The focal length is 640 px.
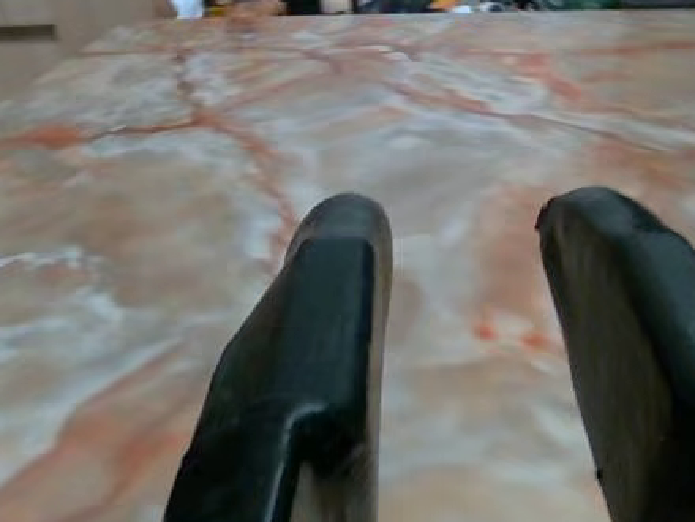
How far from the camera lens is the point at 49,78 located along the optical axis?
0.655 meters

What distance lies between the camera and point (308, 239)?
8.4 centimetres

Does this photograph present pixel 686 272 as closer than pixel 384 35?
Yes

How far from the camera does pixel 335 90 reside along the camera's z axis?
22.45 inches

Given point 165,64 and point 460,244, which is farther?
point 165,64

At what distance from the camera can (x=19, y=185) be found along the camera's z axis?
1.489 ft

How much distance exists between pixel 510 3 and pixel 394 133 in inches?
34.84

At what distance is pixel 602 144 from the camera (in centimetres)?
44.8

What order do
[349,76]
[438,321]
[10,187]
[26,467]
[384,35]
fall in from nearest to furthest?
1. [26,467]
2. [438,321]
3. [10,187]
4. [349,76]
5. [384,35]

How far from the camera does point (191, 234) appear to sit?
0.382 m

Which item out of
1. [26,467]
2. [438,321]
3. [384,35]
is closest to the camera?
[26,467]

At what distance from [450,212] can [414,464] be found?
7.15 inches

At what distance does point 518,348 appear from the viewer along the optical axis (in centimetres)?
28.6

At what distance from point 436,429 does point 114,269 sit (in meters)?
0.204

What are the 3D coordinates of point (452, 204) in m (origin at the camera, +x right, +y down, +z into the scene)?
(0.066, -0.035, 0.393)

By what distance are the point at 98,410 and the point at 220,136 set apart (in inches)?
10.93

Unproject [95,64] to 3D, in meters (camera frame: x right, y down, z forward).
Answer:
(-0.274, -0.214, 0.689)

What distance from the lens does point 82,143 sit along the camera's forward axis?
0.506 m

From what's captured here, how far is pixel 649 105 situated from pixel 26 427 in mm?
490

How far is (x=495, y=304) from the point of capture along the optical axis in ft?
1.022

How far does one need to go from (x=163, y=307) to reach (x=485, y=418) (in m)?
0.169

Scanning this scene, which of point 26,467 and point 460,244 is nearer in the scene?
point 26,467

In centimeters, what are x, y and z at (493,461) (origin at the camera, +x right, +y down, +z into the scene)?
(5.5, 7.5, 23.9)
